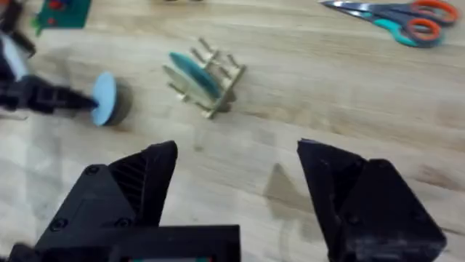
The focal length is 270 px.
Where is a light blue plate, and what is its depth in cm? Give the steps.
Position in the image: (104, 94)
Endpoints: (103, 125), (105, 72)
Size in pixels = √((105 - 103)² + (125 - 72)²) = 53 px
Actual size ≈ 11.3 cm
Distance from the camera = focal length × actual size / size in pixels = 270 × 11.3 / 53 = 57.6 cm
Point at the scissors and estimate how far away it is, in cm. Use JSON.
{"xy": [415, 20], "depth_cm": 43.2}
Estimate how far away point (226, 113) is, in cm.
51.1
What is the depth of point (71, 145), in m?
0.596
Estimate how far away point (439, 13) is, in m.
0.431
